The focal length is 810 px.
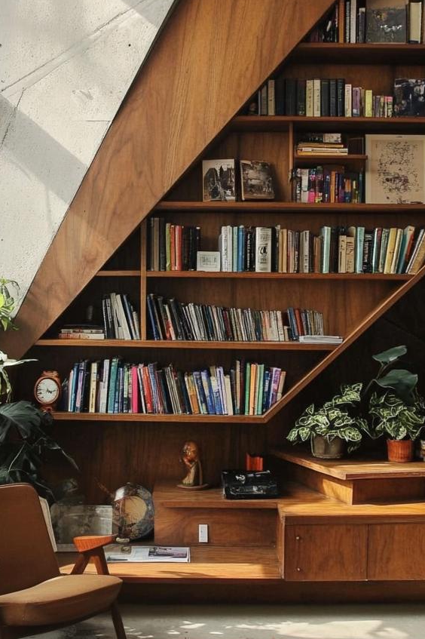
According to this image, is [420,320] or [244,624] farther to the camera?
[420,320]

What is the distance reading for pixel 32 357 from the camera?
4.58 m

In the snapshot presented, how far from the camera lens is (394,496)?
4202 mm

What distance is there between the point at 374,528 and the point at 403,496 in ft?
1.10

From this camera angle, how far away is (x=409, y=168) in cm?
451

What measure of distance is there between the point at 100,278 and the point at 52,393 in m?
0.73

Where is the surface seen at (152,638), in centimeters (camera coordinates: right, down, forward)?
(-27, 145, 373)

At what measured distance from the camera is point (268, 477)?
4.36 m

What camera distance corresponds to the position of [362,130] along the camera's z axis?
4.55 m

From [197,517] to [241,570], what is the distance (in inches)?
15.6

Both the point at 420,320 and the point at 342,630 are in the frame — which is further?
the point at 420,320

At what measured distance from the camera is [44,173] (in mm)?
4415

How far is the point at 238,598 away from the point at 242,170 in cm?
226

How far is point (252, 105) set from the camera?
444cm

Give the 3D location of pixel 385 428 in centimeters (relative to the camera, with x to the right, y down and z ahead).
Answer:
(90, 57, 424)

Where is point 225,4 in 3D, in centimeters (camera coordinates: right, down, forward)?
(7, -166, 427)

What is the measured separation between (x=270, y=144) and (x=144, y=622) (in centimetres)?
262

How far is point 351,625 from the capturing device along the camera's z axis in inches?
154

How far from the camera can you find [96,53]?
4.38 meters

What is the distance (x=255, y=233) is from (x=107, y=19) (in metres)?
1.40
